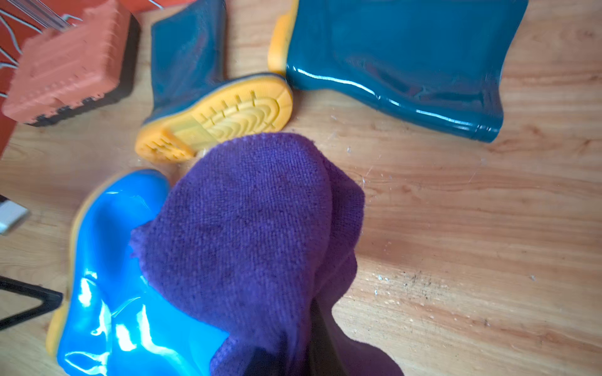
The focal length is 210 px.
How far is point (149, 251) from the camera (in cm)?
6.6
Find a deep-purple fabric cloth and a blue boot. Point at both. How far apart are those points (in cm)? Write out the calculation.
Deep-purple fabric cloth: at (243, 249), depth ≈ 6.7 cm
Blue boot: at (412, 56), depth ≈ 25.7 cm
Offset in the image plane ≈ 23.0 cm
Depth offset = 25.7 - 6.7 = 19.0 cm
Straight-line distance = sqrt(offset in the image plane^2 + depth offset^2) = sqrt(23.0^2 + 19.0^2) = 29.8 cm
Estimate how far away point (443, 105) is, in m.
0.232
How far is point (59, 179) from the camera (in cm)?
41.8
